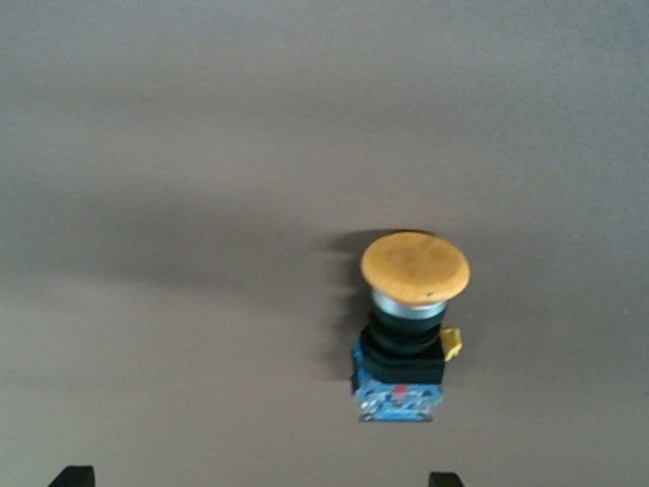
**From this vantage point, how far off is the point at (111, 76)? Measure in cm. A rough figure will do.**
19cm from the camera.

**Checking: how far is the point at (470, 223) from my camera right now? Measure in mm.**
Depth: 219mm.

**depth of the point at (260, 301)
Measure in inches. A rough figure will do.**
9in.

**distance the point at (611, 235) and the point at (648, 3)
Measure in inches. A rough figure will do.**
~3in

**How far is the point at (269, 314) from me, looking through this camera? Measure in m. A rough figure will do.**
Roughly 0.24m from the viewpoint.

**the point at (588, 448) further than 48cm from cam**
no

